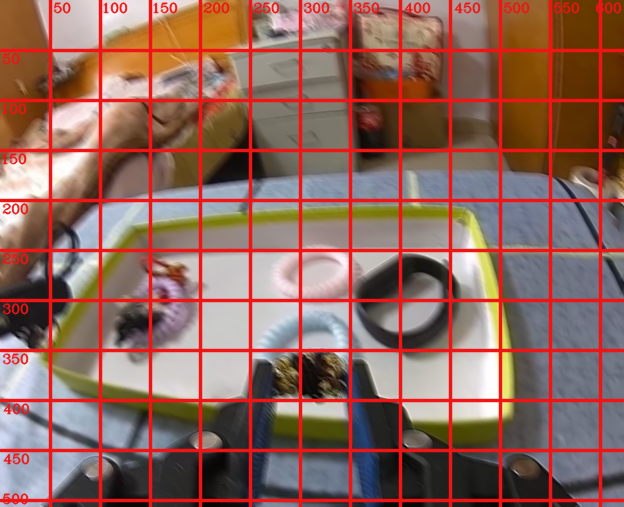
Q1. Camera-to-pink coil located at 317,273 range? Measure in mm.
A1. 248 millimeters

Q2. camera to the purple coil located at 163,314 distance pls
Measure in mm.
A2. 232 millimeters

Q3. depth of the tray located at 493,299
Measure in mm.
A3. 172 millimeters

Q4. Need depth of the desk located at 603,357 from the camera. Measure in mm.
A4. 151 millimeters

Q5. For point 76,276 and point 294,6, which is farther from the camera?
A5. Point 294,6

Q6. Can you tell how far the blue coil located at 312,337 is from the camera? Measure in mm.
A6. 205 millimeters

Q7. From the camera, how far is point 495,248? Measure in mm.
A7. 236 millimeters

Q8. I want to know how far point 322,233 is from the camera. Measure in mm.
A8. 260 millimeters

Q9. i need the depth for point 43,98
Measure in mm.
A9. 1669 millimeters

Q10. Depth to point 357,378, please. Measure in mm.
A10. 101 millimeters

